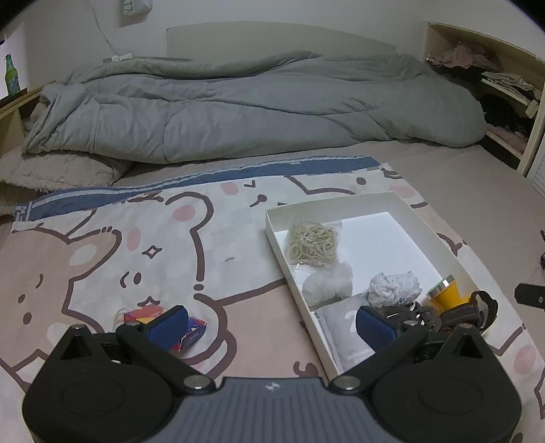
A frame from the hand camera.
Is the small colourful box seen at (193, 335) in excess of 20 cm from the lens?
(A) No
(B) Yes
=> B
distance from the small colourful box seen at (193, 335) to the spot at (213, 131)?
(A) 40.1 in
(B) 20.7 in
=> B
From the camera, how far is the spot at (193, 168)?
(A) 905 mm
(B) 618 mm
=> B
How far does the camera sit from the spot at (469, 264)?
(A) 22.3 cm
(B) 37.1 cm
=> B
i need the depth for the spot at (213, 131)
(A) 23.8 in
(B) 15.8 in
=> A
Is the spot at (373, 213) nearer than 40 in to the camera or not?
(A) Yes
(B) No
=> A
